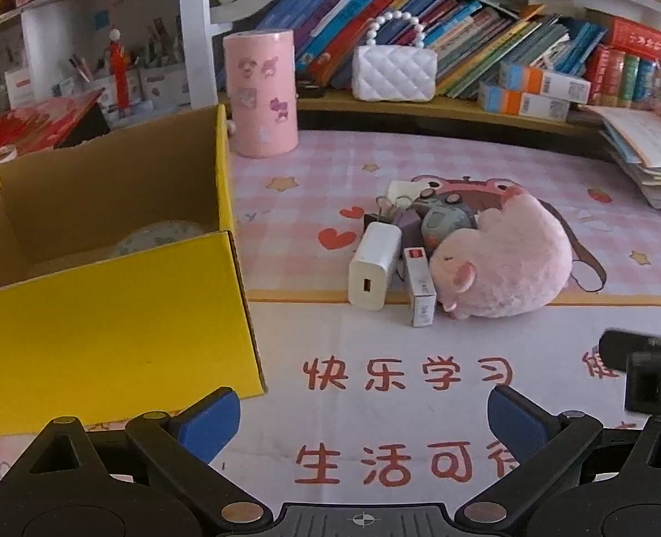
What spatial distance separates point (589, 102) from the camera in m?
0.58

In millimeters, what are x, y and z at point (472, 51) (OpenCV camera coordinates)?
(218, -350, 571)

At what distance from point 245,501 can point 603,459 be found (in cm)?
8.0

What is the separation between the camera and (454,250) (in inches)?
10.71

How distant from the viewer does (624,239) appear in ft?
1.23

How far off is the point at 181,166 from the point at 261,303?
13.7 cm

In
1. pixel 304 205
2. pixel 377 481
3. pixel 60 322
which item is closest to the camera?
pixel 60 322

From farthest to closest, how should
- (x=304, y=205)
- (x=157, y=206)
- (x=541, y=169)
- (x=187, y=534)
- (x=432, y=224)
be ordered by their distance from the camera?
(x=541, y=169)
(x=304, y=205)
(x=157, y=206)
(x=432, y=224)
(x=187, y=534)

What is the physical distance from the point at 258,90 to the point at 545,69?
46.8 centimetres

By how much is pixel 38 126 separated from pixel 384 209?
0.62m

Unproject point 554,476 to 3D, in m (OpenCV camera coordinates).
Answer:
(0.042, 0.039, 0.063)

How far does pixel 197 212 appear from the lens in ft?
1.15

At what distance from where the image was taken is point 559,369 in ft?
0.81

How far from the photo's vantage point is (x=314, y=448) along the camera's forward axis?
21.5cm

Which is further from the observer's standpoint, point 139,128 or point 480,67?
point 480,67

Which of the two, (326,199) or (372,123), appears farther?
(372,123)

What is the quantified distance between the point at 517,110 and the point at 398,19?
0.762ft

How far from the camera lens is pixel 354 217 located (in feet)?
1.31

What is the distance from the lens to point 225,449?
0.702 ft

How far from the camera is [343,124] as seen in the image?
24.16 inches

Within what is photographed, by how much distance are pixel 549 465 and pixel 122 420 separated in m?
0.24

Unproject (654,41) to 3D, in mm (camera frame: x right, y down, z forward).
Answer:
(571, -430, 495)

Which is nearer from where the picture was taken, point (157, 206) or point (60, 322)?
point (60, 322)
